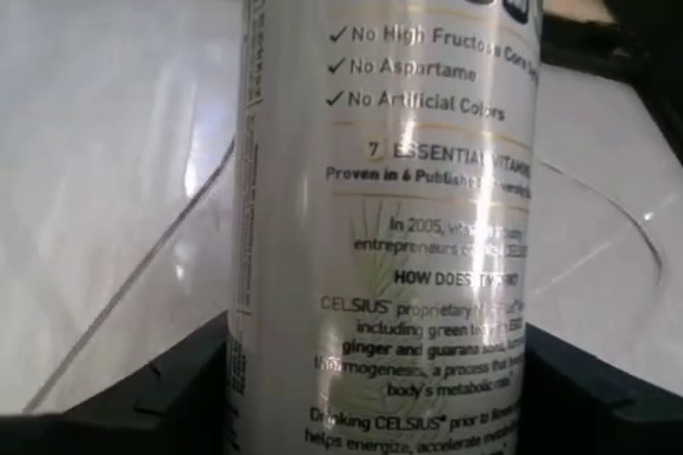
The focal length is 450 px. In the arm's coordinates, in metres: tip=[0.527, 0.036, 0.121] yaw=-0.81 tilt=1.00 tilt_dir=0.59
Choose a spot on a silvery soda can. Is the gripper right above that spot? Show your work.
Silvery soda can: at (392, 248)
Where the gripper would land: (360, 324)
Offset right in the image ~ -0.012 m, after correcting for the viewing angle (in raw pixels, the point is right of the landing spot)
Offset up in the image ~ -0.012 m, after correcting for the viewing angle (in raw pixels, the point is above the landing spot)
Image right, in the arm's axes = (cos(yaw), sin(yaw)) = (cos(-0.81), sin(-0.81)) = (0.689, -0.724)
Image up, in the arm's axes = (-sin(yaw), cos(yaw)) = (0.724, 0.689)
Move = offset right * image right + offset up * image up = -0.012 * (0.689, -0.724) + (-0.012) * (0.724, 0.689) = (-0.017, 0.000) m
Goal = tip + move = (0.527, 0.036) + (-0.017, 0.000) = (0.510, 0.036) m
Distance to move = sqrt((-0.017)**2 + 0.000**2) = 0.017 m
Lined up (within 0.02 m)? 0.017 < 0.02, so yes
